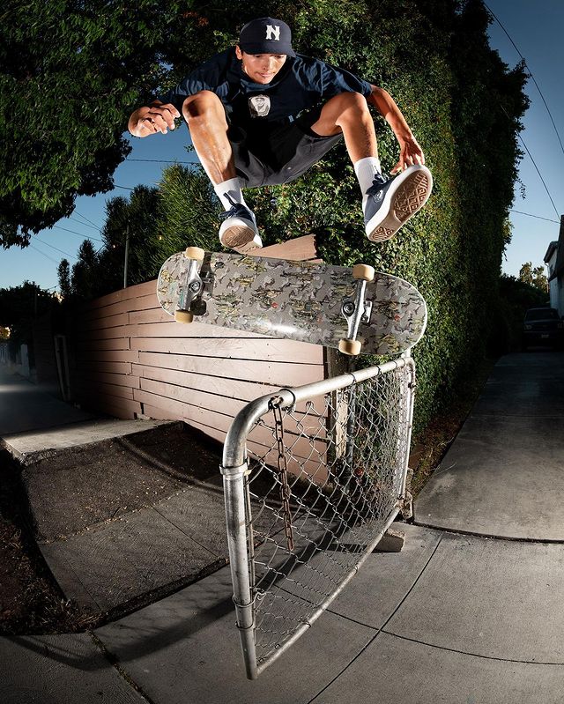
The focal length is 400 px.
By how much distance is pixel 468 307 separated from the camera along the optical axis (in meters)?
5.82

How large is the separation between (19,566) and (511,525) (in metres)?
3.19

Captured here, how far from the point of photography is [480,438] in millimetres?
3996

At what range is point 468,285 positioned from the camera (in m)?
5.74

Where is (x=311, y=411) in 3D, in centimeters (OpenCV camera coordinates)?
(23, 45, 309)

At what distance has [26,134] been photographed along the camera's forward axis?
2.46 metres

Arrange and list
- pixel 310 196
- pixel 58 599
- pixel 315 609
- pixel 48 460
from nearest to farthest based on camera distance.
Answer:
pixel 315 609, pixel 58 599, pixel 310 196, pixel 48 460

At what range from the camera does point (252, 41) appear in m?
1.80

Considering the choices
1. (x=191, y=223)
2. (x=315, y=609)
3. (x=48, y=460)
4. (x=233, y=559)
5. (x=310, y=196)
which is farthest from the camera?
(x=191, y=223)

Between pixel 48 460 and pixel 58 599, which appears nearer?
pixel 58 599

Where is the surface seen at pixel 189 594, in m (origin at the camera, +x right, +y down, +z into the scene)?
(-0.51, 1.35, 2.25)

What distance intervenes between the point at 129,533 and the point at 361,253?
2.69 meters

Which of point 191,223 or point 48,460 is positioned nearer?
point 48,460

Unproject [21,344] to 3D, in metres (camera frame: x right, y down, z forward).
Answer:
(-13.62, -0.41, 21.09)

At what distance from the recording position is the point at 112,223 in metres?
6.19

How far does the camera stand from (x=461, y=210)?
5.33 meters

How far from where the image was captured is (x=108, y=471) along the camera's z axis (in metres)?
3.57

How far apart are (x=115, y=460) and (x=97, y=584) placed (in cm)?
144

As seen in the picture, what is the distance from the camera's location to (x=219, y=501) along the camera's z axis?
3.28 metres

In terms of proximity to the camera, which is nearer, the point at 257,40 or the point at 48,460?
the point at 257,40

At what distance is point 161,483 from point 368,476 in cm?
184

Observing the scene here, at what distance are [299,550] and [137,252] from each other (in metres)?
4.75

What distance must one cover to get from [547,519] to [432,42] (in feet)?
13.5
